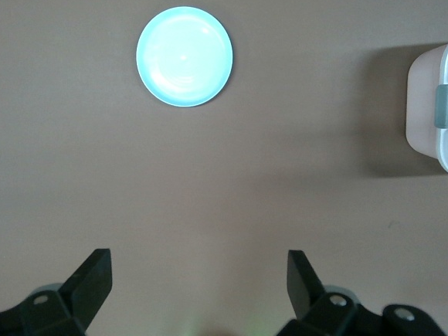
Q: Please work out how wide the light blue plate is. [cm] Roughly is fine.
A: 18 centimeters
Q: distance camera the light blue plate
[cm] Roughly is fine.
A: 58 centimeters
